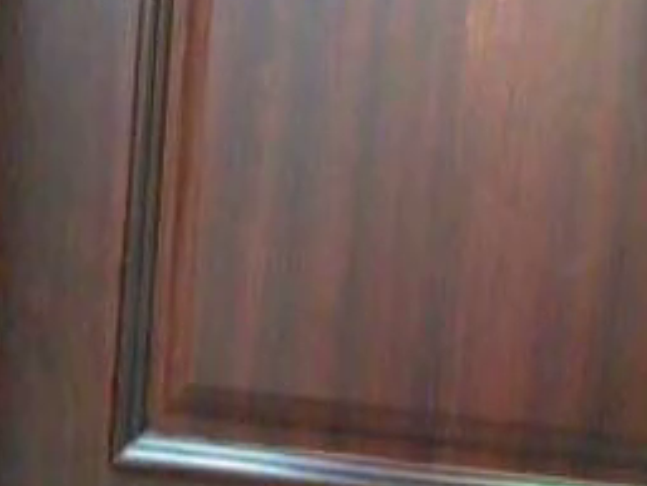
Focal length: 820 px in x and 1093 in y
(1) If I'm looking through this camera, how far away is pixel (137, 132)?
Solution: ~57.7 cm.
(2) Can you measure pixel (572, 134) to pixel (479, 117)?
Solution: ~6.4 cm.
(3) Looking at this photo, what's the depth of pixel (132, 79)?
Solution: ~57.9 cm.
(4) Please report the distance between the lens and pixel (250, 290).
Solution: ~56.2 cm.
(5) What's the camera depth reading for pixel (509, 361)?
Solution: ~53.7 cm.
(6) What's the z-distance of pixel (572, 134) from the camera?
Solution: ~54.1 cm.
